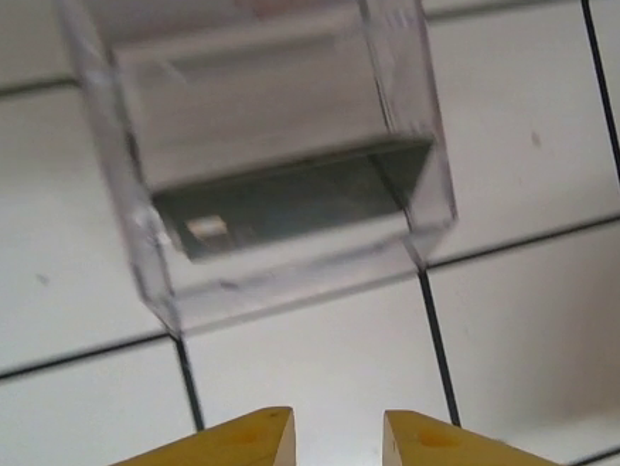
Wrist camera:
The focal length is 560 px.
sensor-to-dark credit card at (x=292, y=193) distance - 180 mm
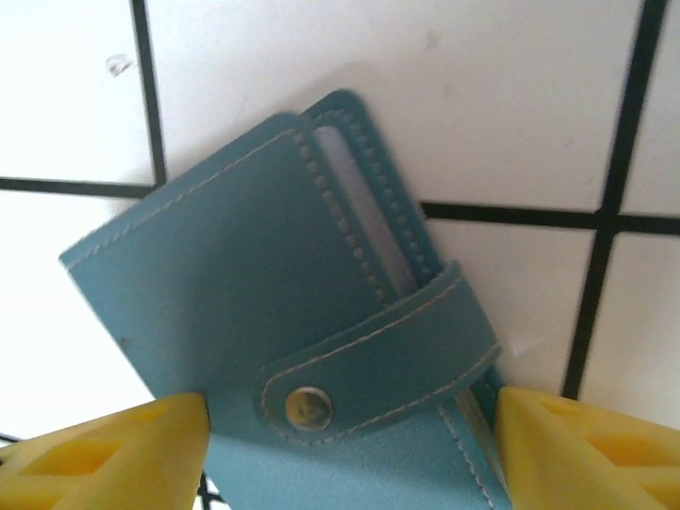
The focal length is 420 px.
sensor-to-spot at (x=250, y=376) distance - 89 mm
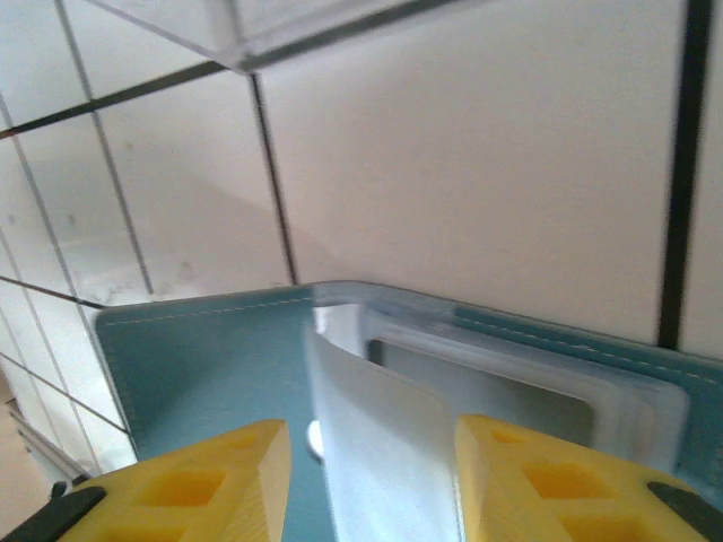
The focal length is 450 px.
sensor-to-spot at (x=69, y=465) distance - 460 mm
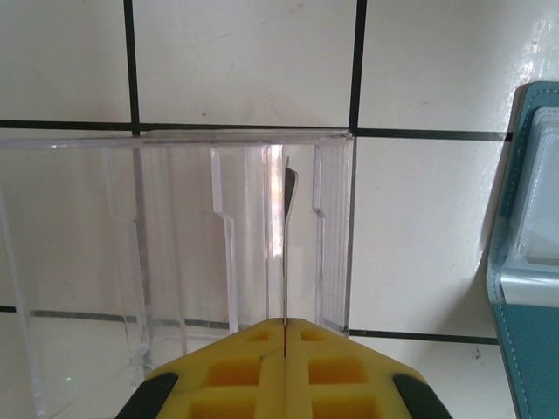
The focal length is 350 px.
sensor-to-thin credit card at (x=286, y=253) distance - 163 mm
